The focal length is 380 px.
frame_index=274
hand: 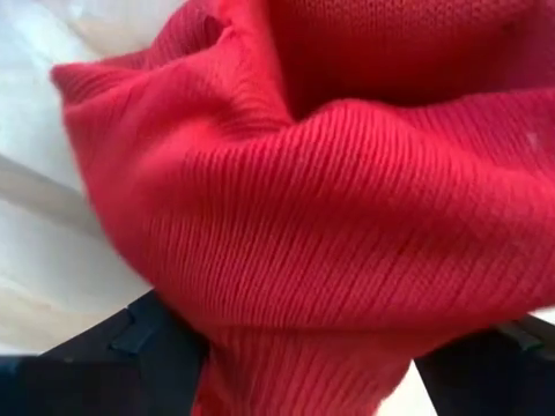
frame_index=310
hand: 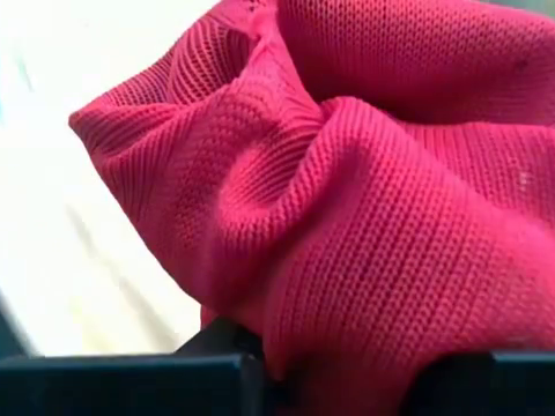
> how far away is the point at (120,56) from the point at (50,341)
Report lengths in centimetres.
25.2
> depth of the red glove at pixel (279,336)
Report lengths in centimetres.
6.3
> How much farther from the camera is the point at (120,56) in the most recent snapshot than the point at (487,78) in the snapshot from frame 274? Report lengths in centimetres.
26.1
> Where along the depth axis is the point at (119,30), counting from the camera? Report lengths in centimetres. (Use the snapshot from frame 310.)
34.3
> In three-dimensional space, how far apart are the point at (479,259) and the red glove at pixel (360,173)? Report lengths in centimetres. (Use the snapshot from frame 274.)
2.2
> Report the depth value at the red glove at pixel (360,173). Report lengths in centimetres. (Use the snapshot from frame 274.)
5.6
